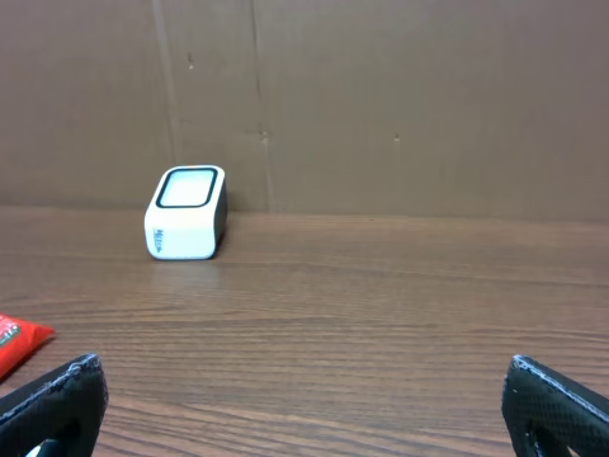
For the spot at (18,328) versus the cardboard wall near (409,103), closer to the camera is the spot at (18,328).
Looking through the camera, the spot at (574,205) is about 58.6 centimeters away.
The distance from the camera to the spot at (307,144) comes out to 61.8 centimeters.
The spot at (292,389) appears at a camera distance of 33.5 centimeters.
The camera is separated from the spot at (132,207) by 71.6 centimeters.
The 3D distance between the spot at (307,144) and the cardboard wall near (409,103) comes to 15.6 centimeters.
The spot at (334,142) is at a depth of 61.1 centimeters.
The Euclidean distance from the spot at (334,142) to the spot at (173,207) measures 24.9 centimeters.
